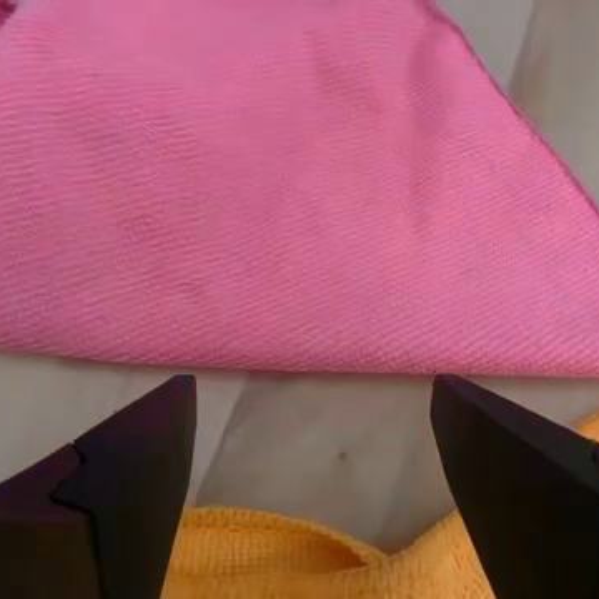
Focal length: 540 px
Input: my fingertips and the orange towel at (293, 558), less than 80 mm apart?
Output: yes
